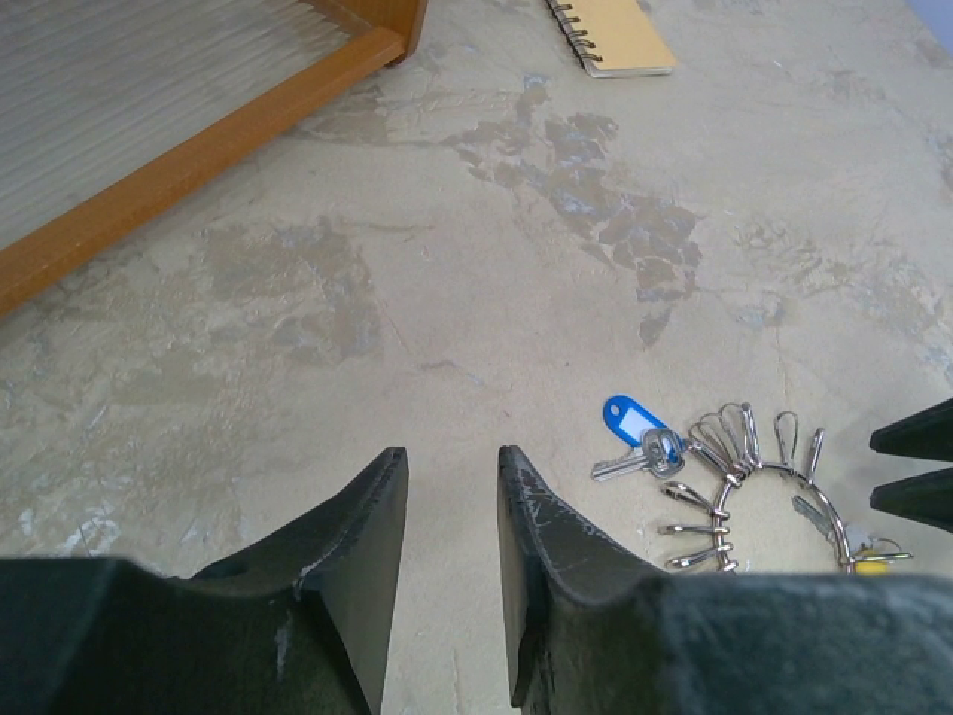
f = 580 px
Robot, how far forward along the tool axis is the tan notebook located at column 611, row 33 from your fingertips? Approximately 380mm.
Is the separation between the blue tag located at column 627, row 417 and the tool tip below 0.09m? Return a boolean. False
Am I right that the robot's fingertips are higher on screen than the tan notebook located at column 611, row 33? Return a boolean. False.
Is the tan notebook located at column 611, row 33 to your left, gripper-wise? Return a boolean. False
